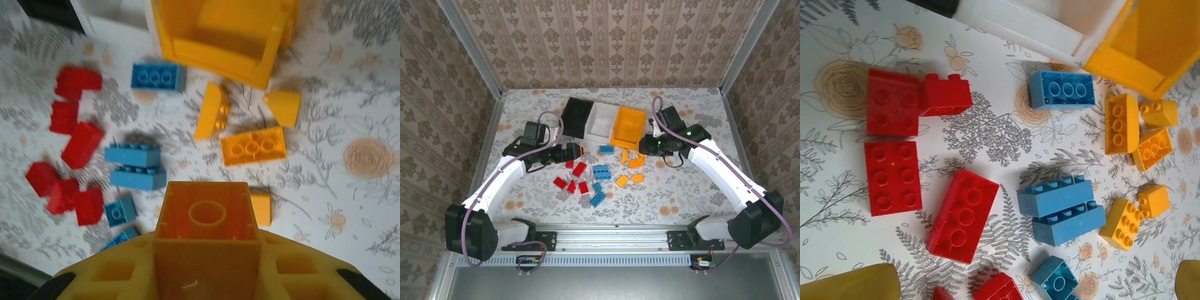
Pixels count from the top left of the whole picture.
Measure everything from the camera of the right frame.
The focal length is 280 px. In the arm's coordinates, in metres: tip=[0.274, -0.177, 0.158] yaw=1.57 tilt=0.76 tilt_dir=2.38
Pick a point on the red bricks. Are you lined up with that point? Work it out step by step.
Red bricks: pixel (961, 215)
Where the gripper would land if lowered straight down: (941, 232)
Error right in the image ≈ 0.015 m
Error up in the image ≈ 0.012 m
Image right, in the arm's axes = (cos(yaw), sin(yaw)) = (cos(1.57), sin(1.57)) = (0.001, 1.000)
Image up, in the arm's axes = (-sin(yaw), cos(yaw)) = (-1.000, 0.001)
Move = error right × image right + error up × image up = 0.015 × (0.001, 1.000) + 0.012 × (-1.000, 0.001) = (-0.012, 0.015) m
Goal = tip + move = (0.274, -0.177) + (-0.012, 0.015) = (0.262, -0.162) m
Distance to move = √((-0.012)² + 0.015²) = 0.019 m
Lined up (within 0.02 m)? 0.019 < 0.02, so yes
